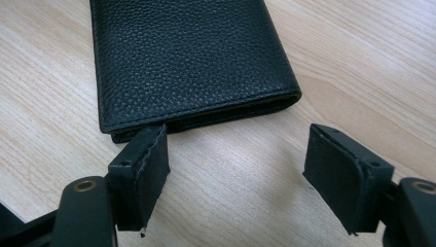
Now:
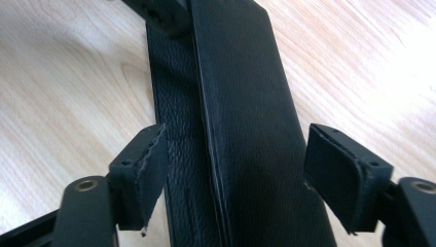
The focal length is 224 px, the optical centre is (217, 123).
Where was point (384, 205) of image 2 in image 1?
on the gripper
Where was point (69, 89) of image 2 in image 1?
out of view
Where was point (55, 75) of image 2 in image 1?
out of view
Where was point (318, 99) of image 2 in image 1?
out of view
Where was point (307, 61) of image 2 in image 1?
out of view
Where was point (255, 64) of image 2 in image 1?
out of view
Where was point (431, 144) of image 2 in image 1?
out of view
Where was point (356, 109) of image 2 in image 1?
out of view
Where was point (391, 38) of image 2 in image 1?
out of view
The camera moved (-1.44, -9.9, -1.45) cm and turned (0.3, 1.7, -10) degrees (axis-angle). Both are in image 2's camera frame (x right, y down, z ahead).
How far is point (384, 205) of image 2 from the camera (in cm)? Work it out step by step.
Same point in image 1: it moves with the camera, so can't triangulate
Depth by eye ≈ 6.5 cm
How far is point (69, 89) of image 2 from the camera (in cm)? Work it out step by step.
Same point in image 1: out of view, so can't triangulate
Depth by eye ≈ 15.0 cm
